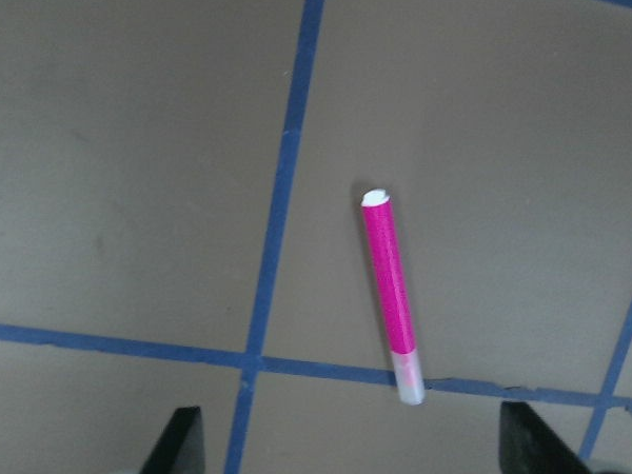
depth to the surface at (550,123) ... 27.7 centimeters
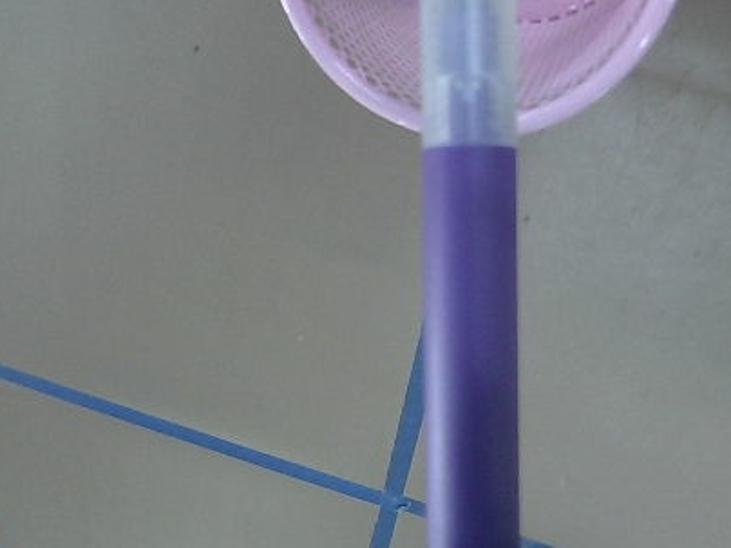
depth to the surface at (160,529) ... 47.7 centimeters
